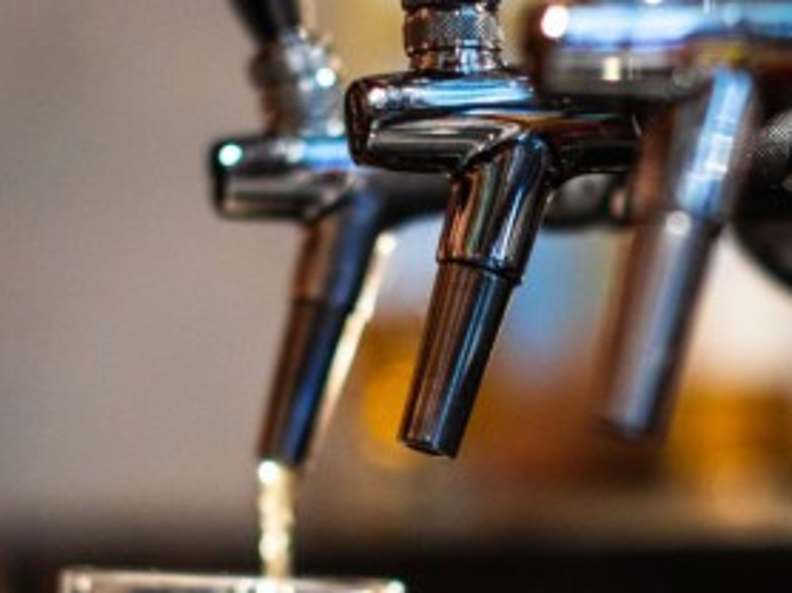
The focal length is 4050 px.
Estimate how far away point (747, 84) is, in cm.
82.9
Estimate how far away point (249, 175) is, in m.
0.983
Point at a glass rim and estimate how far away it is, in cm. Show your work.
Pixel: (232, 585)
Edges: (58, 580), (405, 591)
Span in the image = √((405 - 58)² + (591 - 580)²) = 347 px
True span ≈ 8.5 cm
Depth = focal length · true span / span in the image = 4050 · 8.5 / 347 = 99.2 cm
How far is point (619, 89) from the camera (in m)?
0.837
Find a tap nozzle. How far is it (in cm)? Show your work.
Pixel: (673, 246)
Edges: (625, 434), (722, 69)
Span in the image = √((722 - 625)² + (434 - 69)²) = 378 px
True span ≈ 7.9 cm
Depth = focal length · true span / span in the image = 4050 · 7.9 / 378 = 84.6 cm
